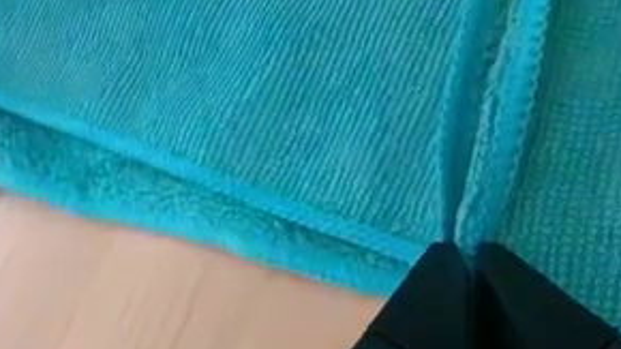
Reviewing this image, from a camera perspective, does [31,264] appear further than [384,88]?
Yes

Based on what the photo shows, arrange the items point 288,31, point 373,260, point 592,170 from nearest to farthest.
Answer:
point 592,170 → point 373,260 → point 288,31

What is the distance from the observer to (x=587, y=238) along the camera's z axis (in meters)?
0.127

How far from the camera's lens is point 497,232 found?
0.439 ft

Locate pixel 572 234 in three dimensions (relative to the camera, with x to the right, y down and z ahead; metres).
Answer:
(0.050, 0.012, 0.128)

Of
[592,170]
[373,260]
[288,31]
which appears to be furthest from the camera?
[288,31]

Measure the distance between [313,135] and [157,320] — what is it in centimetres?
5.9

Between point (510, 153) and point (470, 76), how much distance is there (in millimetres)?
22

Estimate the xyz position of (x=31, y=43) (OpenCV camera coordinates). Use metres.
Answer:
(-0.081, -0.038, 0.213)

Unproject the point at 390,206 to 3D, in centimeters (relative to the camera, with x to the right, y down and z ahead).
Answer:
(1.8, 0.7, 15.1)

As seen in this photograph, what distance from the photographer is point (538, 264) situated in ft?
0.421

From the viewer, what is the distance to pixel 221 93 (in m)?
0.179

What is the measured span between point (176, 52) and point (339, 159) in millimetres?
59

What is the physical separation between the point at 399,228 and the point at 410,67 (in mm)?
38

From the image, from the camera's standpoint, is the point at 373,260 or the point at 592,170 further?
the point at 373,260

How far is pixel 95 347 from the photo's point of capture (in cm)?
18.0

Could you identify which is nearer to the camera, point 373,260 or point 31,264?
point 373,260

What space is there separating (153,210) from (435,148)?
7.6 cm

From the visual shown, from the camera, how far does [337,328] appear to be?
152 mm

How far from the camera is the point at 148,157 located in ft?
0.602

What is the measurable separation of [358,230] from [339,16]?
0.179 ft

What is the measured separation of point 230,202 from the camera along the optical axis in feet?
0.561

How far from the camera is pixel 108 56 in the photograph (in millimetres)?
199
